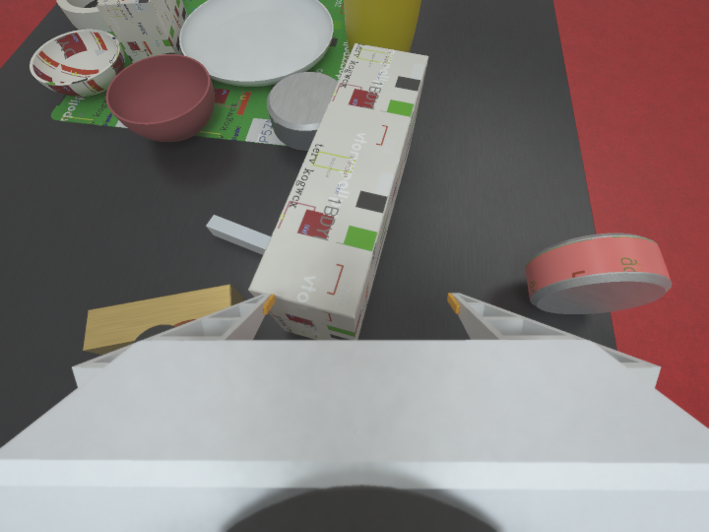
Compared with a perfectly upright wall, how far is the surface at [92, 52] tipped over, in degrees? 45 deg
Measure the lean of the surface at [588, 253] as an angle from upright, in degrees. 55 deg
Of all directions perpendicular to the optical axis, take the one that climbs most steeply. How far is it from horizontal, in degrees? 24 deg
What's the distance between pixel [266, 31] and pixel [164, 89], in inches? 6.3 in
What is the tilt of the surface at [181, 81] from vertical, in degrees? 30 deg
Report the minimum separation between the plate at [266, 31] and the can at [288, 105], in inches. 0.7 in
